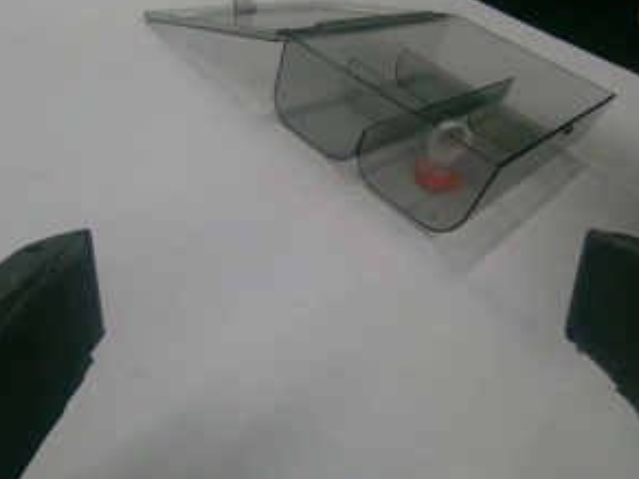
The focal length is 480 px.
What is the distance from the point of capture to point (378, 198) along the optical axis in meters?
0.234

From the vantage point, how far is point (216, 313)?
15.7 cm

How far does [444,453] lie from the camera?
5.74 inches

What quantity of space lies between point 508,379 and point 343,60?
196mm

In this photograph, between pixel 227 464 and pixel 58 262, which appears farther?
pixel 227 464

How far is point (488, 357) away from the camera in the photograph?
0.590 feet

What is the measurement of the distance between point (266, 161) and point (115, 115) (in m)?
0.077

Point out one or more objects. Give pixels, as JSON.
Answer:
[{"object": "box", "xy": [532, 137]}]

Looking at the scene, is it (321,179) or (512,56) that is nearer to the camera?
(321,179)

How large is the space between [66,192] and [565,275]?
22.2 cm

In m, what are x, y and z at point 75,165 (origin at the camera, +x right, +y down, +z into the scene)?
(-0.101, -0.031, 0.190)

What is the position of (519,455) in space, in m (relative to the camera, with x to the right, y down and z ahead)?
(0.062, 0.068, 0.153)

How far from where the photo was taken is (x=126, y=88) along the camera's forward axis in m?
0.244

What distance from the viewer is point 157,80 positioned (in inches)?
10.19

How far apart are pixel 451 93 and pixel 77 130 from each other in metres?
0.259

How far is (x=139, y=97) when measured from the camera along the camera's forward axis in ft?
0.788

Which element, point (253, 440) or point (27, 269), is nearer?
point (27, 269)

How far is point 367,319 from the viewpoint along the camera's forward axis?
0.575ft
